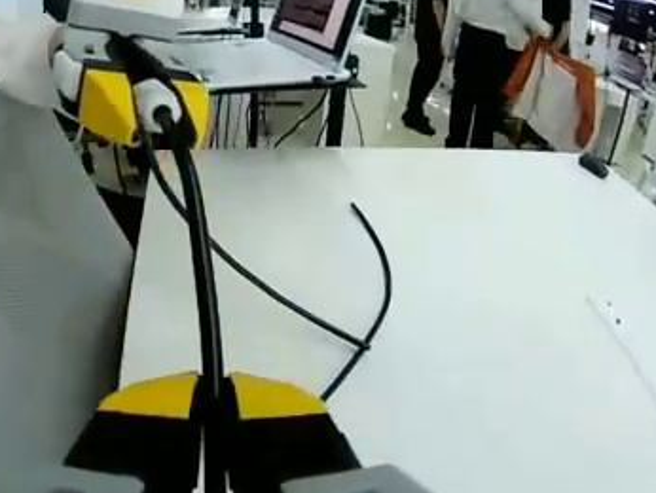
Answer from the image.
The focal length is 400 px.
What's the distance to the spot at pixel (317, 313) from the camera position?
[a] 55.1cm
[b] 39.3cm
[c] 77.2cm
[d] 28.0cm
[b]
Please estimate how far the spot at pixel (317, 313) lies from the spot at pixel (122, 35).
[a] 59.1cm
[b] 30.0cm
[b]
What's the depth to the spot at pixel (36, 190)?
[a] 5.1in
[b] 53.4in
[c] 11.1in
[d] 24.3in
[c]
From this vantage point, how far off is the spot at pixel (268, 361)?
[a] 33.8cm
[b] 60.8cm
[a]
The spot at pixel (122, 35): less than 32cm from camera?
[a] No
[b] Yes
[b]
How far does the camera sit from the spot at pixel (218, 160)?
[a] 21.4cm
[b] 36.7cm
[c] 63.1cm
[c]
